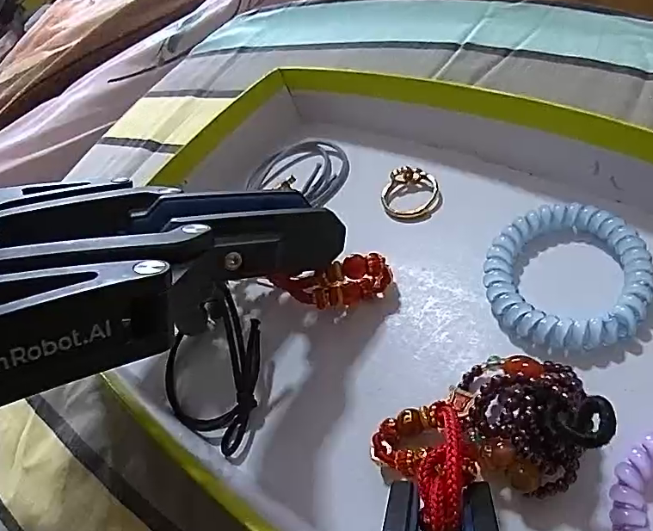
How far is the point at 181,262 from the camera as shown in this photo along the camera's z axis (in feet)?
0.401

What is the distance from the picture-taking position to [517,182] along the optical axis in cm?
18.3

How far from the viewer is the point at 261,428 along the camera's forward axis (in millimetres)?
163

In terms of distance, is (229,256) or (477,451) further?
(229,256)

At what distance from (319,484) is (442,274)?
0.078 m

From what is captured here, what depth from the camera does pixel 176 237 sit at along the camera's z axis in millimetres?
125

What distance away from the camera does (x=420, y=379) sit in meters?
0.151

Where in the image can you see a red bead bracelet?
[345,285]

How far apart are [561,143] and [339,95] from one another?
0.106 meters

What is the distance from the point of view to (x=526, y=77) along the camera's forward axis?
0.227 metres

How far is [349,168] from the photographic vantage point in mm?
224

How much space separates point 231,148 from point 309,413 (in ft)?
0.460

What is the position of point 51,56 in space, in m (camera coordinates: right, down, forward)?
(-0.508, -0.393, 0.813)

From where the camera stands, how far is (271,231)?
0.151 metres

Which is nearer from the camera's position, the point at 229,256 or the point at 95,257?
the point at 95,257

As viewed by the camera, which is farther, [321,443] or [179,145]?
[179,145]

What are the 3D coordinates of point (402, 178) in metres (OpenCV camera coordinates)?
(0.028, -0.034, 0.204)

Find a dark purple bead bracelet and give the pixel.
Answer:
(534, 410)

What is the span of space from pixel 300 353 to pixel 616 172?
122 millimetres
